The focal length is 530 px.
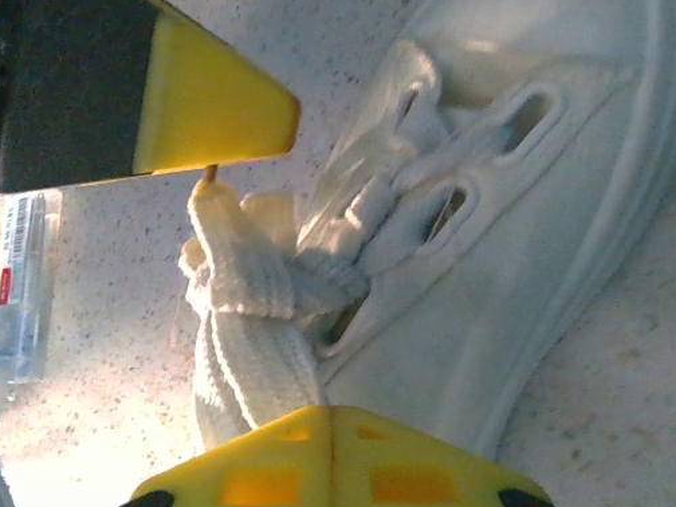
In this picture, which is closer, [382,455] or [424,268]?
[382,455]

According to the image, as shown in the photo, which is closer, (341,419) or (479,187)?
(341,419)

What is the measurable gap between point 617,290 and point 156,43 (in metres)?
0.146

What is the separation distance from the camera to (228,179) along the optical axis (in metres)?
0.260

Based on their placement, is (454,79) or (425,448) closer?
(425,448)

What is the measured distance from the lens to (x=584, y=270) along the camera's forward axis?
0.439 ft

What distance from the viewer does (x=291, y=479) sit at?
71mm

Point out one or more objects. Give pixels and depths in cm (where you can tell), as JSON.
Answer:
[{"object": "thick pale lace", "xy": [251, 327]}, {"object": "packet", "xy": [19, 274], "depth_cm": 32.5}, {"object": "sneaker", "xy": [539, 166], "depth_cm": 13.0}]

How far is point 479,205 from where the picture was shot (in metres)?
0.132

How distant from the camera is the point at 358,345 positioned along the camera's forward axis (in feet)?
0.423

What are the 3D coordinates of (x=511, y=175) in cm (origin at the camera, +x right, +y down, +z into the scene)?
(4.3, -2.0, 13.1)

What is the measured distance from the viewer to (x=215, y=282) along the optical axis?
121 mm

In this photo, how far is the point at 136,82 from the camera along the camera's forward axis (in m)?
0.110

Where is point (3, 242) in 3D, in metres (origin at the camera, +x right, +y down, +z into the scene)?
(-0.222, -0.008, 0.340)

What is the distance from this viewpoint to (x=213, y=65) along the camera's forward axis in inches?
4.53

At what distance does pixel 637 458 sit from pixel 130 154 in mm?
160

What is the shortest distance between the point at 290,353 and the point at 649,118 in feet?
0.338
